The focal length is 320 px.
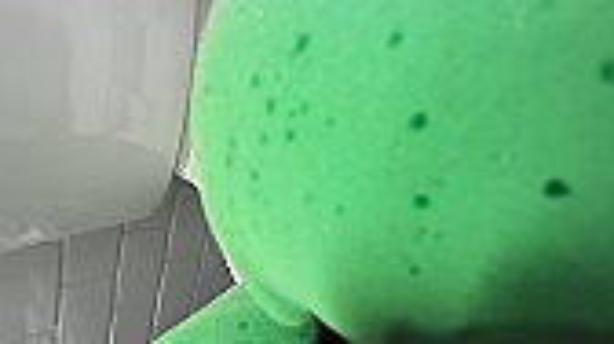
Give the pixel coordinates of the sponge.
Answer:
[392, 155]

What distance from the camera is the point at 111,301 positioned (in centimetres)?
56.9

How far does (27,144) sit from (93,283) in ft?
1.170

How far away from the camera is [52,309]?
1.656 ft

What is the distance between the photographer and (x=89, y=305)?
0.545 meters

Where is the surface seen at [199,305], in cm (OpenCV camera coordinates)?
(-22.7, 30.0, 73.0)

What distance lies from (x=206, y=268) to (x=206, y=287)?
0.053 m

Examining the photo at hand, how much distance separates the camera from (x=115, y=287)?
0.564 m

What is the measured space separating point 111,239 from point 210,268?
0.238 metres

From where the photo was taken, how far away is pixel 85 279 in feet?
1.718

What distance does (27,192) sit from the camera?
28.6cm

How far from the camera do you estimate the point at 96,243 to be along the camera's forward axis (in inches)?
20.21

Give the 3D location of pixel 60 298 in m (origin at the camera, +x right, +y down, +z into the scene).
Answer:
(-0.380, 0.197, 0.506)

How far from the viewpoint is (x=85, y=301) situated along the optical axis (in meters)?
0.538
